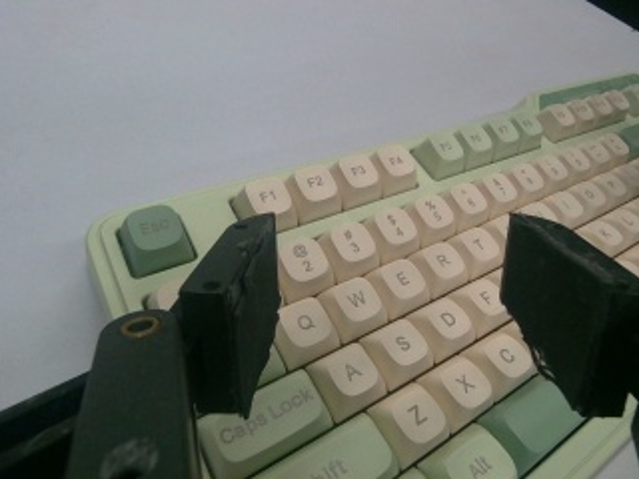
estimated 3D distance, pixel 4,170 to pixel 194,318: 16.9 cm
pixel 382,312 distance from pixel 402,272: 1.7 cm
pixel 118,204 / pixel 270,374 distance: 11.1 cm
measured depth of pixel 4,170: 19.1 cm
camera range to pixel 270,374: 12.0 cm
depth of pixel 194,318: 7.2 cm
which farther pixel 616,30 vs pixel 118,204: Pixel 616,30
